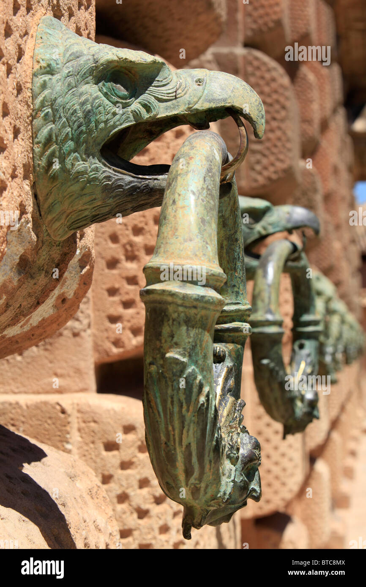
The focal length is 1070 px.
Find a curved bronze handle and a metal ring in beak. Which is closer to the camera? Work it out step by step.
Curved bronze handle: at (188, 348), depth ≈ 75.1 cm
Metal ring in beak: at (240, 153), depth ≈ 85.0 cm
Comparison: 75.1 < 85.0
Closer to the camera: curved bronze handle
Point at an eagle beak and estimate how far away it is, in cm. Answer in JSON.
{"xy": [226, 99], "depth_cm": 83.5}
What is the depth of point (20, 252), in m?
0.823
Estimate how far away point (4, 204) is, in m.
0.780
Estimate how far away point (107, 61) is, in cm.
82.9
